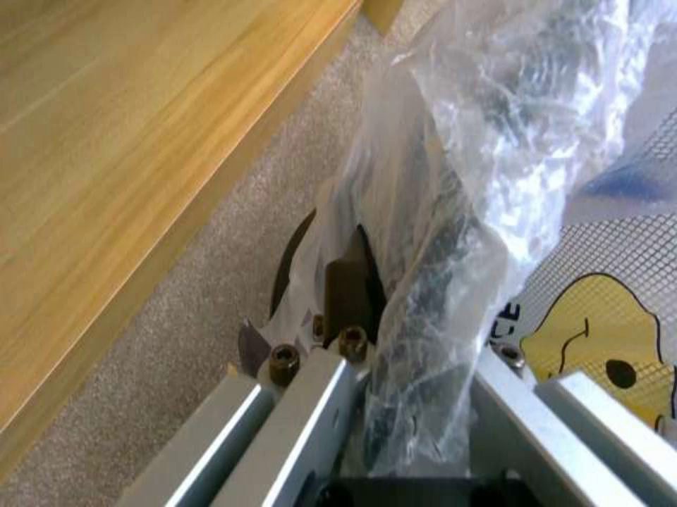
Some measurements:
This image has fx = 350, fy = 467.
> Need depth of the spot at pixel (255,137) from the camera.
38.1 centimetres
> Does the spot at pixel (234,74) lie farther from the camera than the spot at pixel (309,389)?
yep
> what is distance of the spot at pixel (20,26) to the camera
29.0 centimetres
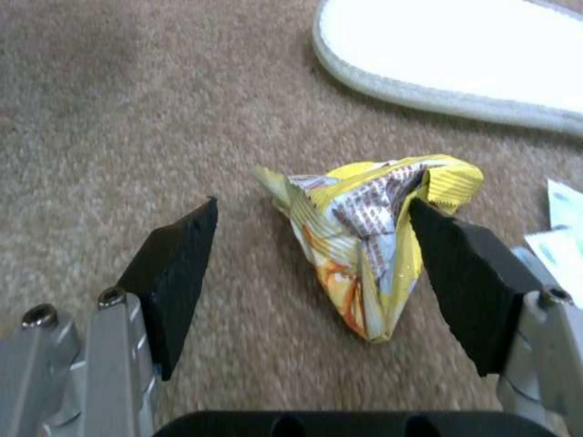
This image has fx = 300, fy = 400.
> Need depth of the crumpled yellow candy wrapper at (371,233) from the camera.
13.1 centimetres
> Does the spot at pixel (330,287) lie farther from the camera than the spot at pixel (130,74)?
nope
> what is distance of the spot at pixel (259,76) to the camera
21.4 centimetres
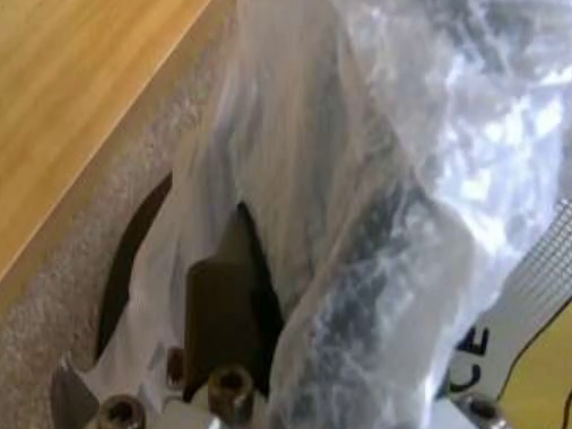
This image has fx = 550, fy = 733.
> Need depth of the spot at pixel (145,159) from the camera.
39.0 centimetres
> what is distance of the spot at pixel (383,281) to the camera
9.1 centimetres
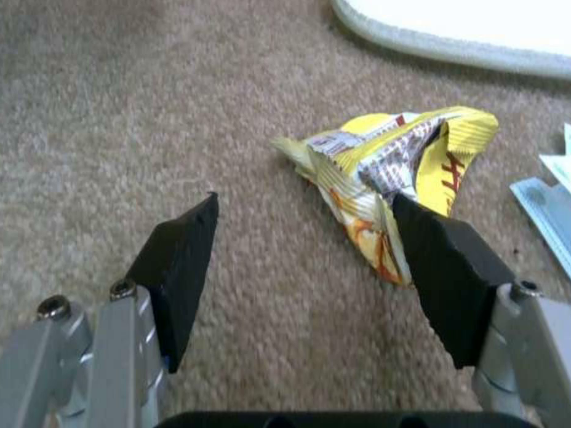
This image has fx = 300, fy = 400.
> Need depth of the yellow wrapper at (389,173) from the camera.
12.6 centimetres
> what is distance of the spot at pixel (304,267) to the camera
12.2 centimetres
